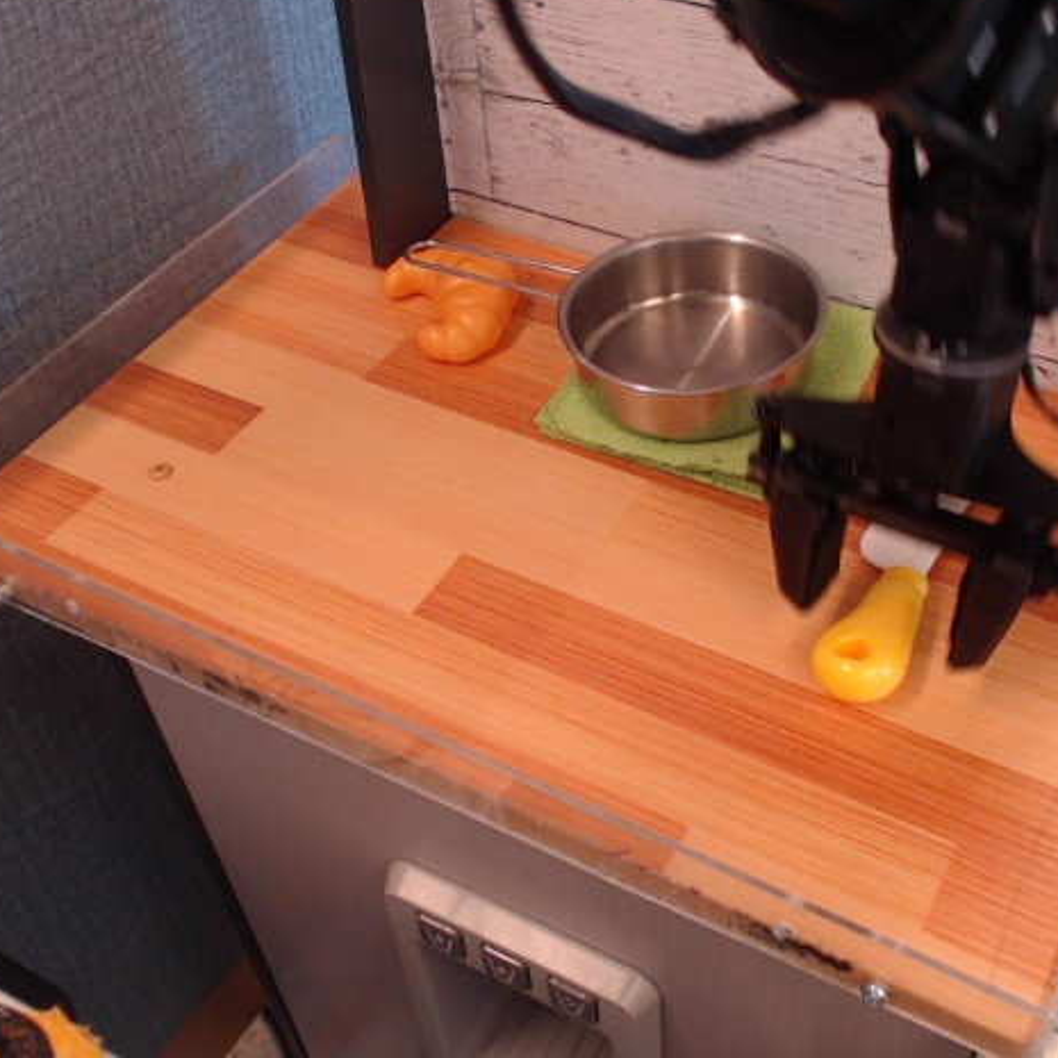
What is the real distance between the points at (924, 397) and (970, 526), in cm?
5.0
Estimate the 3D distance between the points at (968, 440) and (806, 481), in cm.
5.4
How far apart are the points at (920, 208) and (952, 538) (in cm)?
10.3
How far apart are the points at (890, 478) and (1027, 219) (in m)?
0.083
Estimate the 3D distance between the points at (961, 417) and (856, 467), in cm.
5.5
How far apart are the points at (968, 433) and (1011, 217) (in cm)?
5.9
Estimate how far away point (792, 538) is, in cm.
41.2
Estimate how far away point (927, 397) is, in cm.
35.9
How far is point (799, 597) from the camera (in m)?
0.428
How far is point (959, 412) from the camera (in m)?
0.357
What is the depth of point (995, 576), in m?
0.380
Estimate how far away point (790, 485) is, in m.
0.400
